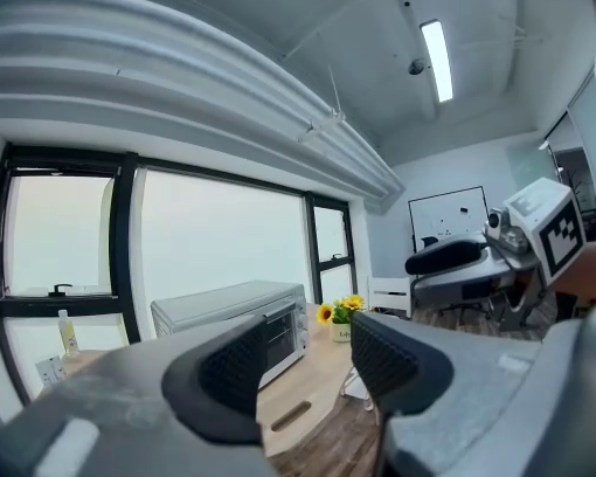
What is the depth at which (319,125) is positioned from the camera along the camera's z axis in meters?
1.089

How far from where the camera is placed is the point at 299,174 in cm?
149.3

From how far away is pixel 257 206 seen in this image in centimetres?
154.7

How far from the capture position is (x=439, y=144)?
2139 mm

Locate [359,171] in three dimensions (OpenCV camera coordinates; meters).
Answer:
(0.728, -0.797, 1.932)

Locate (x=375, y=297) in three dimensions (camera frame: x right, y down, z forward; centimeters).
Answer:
(62.2, 48.5, 132.6)

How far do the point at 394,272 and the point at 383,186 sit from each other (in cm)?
146.6

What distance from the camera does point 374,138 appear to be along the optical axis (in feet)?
9.176

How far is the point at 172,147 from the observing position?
2.805 ft

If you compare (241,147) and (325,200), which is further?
(325,200)

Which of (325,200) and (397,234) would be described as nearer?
(325,200)

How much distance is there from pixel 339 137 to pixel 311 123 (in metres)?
0.281

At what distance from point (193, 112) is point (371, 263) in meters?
2.545

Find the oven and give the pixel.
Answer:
(234,313)

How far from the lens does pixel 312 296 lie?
6.232ft

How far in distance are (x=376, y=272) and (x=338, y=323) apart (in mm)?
2161

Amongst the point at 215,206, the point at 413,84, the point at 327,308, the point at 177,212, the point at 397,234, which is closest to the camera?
the point at 327,308

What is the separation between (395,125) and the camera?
250.9cm
